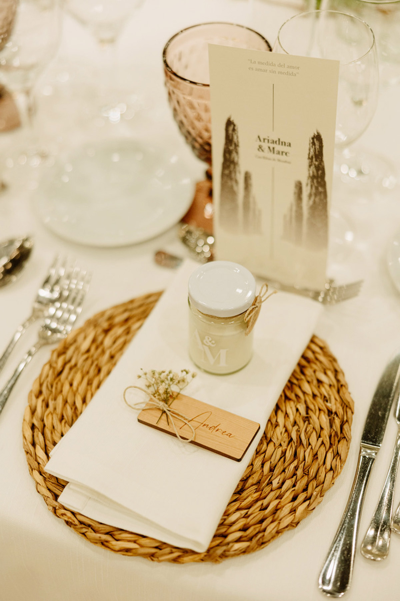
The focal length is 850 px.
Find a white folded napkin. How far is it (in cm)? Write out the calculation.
Pixel: (159, 460)
Opposite edges: (96, 518), (286, 294)
Size in pixels = sqrt((286 - 96)**2 + (518 - 294)**2) = 294 px
Real size ~ 27.2 cm
Depth = focal length * real size / size in pixels = 850 * 27.2 / 294 = 78.6 cm
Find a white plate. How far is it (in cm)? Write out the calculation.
Pixel: (114, 193)
Opposite edges: (33, 203), (192, 184)
Size in pixels = sqrt((192 - 33)**2 + (203 - 184)**2) = 160 px
Real size ~ 20.2 cm
Depth = focal length * real size / size in pixels = 850 * 20.2 / 160 = 107.3 cm
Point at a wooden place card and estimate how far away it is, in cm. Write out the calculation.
Pixel: (205, 426)
Opposite edges: (142, 410), (252, 438)
Size in pixels = sqrt((252 - 142)**2 + (438 - 410)**2) = 114 px
Real size ~ 10.7 cm
Depth = focal length * real size / size in pixels = 850 * 10.7 / 114 = 79.8 cm
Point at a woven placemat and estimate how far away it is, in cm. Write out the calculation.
Pixel: (262, 482)
Opposite edges: (27, 405), (339, 468)
Size in pixels = sqrt((339 - 27)**2 + (468 - 405)**2) = 318 px
Real size ~ 30.7 cm
Depth = focal length * real size / size in pixels = 850 * 30.7 / 318 = 82.1 cm
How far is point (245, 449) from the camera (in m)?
0.778
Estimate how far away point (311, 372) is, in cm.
87.4
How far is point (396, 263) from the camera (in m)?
0.969
